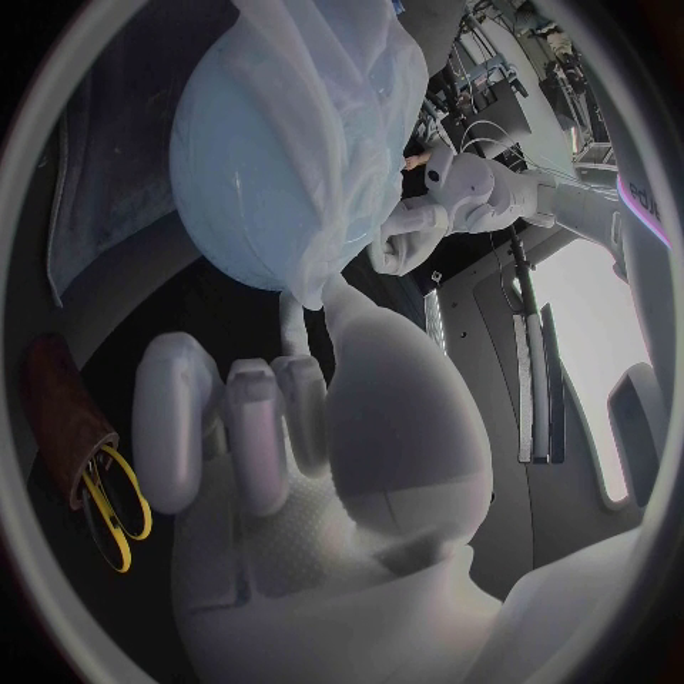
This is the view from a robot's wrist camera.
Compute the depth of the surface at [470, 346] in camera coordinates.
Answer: 1.46 meters
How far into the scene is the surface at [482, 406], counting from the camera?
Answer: 1.11 meters
